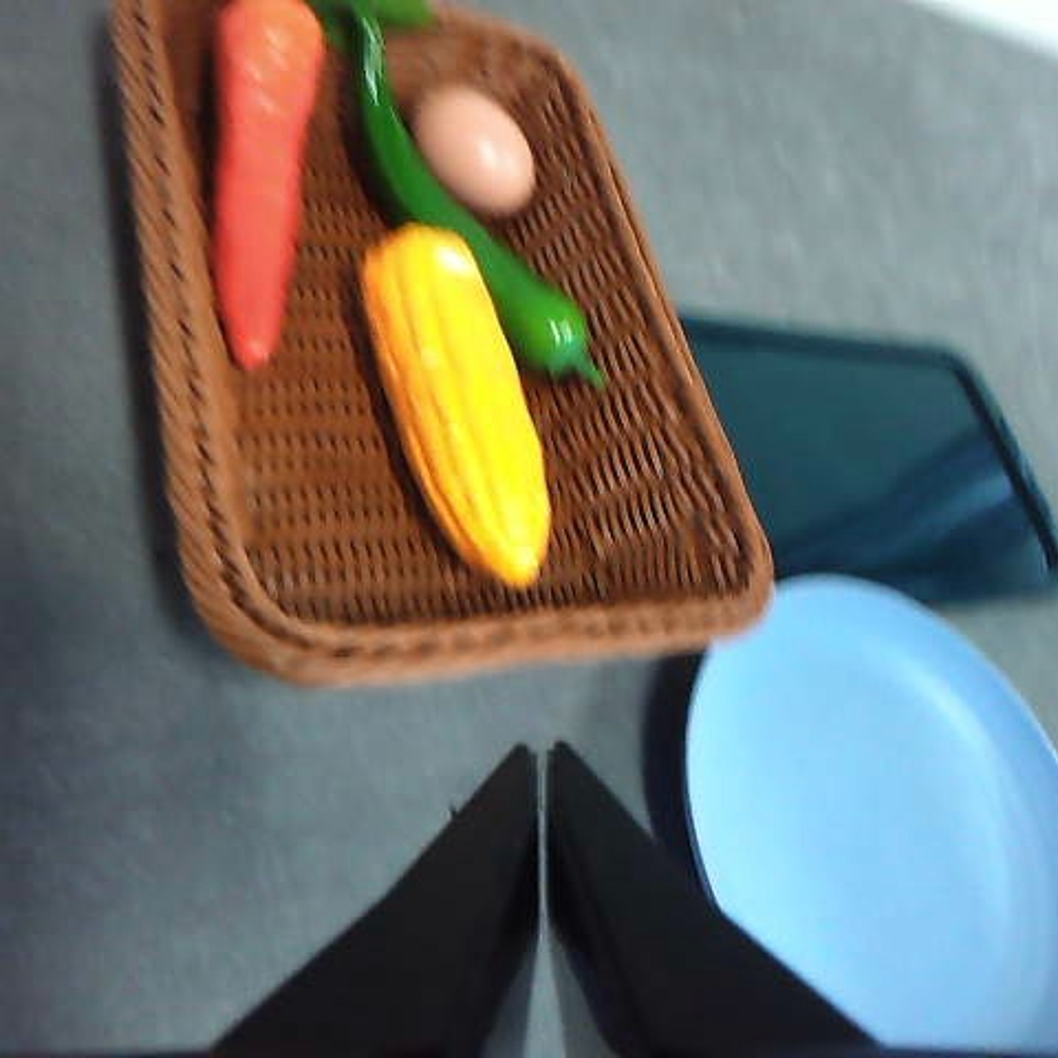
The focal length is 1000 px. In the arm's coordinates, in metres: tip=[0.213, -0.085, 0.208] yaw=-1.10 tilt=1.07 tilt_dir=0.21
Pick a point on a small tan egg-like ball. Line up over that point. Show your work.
Small tan egg-like ball: at (474, 148)
Where the gripper would land: (232, 1051)
Error right in the image ~ 0.025 m
Error up in the image ~ 0.327 m
Image right, in the arm's axes = (cos(yaw), sin(yaw)) = (cos(-1.10), sin(-1.10)) = (0.454, -0.891)
Image up, in the arm's axes = (-sin(yaw), cos(yaw)) = (0.891, 0.454)
Move = error right * image right + error up * image up = 0.025 * (0.454, -0.891) + 0.327 * (0.891, 0.454) = (0.303, 0.126) m
Target = tip + move = (0.213, -0.085) + (0.303, 0.126) = (0.516, 0.041) m
Distance to move = sqrt(0.303**2 + 0.126**2) = 0.328 m
Lined up already (within 0.02 m)? 0.328 >= 0.02, so no
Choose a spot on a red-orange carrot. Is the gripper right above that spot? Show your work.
Red-orange carrot: at (261, 157)
Where the gripper would land: (232, 1051)
Error right in the image ~ -0.054 m (measured parallel to the ground, though from here the point appears right of the landing spot)
Error up in the image ~ 0.265 m
Image right, in the arm's axes = (cos(yaw), sin(yaw)) = (cos(-1.10), sin(-1.10)) = (0.454, -0.891)
Image up, in the arm's axes = (-sin(yaw), cos(yaw)) = (0.891, 0.454)
Move = error right * image right + error up * image up = -0.054 * (0.454, -0.891) + 0.265 * (0.891, 0.454) = (0.212, 0.168) m
Target = tip + move = (0.213, -0.085) + (0.212, 0.168) = (0.425, 0.083) m
Distance to move = sqrt(0.212**2 + 0.168**2) = 0.270 m
Lined up (within 0.02 m)? 0.270 >= 0.02, so no
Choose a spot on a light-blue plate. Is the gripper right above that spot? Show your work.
Light-blue plate: at (889, 803)
Where the gripper would land: (232, 1051)
Error right in the image ~ 0.241 m
Error up in the image ~ 0.106 m
Image right, in the arm's axes = (cos(yaw), sin(yaw)) = (cos(-1.10), sin(-1.10)) = (0.454, -0.891)
Image up, in the arm's axes = (-sin(yaw), cos(yaw)) = (0.891, 0.454)
Move = error right * image right + error up * image up = 0.241 * (0.454, -0.891) + 0.106 * (0.891, 0.454) = (0.204, -0.167) m
Target = tip + move = (0.213, -0.085) + (0.204, -0.167) = (0.417, -0.252) m
Distance to move = sqrt(0.204**2 + (-0.167)**2) = 0.264 m
Lined up (within 0.02 m)? 0.264 >= 0.02, so no
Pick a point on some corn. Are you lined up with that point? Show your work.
Corn: at (457, 400)
Where the gripper would land: (232, 1051)
Error right in the image ~ 0.025 m
Error up in the image ~ 0.185 m
Image right, in the arm's axes = (cos(yaw), sin(yaw)) = (cos(-1.10), sin(-1.10)) = (0.454, -0.891)
Image up, in the arm's axes = (-sin(yaw), cos(yaw)) = (0.891, 0.454)
Move = error right * image right + error up * image up = 0.025 * (0.454, -0.891) + 0.185 * (0.891, 0.454) = (0.176, 0.062) m
Target = tip + move = (0.213, -0.085) + (0.176, 0.062) = (0.389, -0.023) m
Distance to move = sqrt(0.176**2 + 0.062**2) = 0.187 m
Lined up (within 0.02 m)? 0.187 >= 0.02, so no
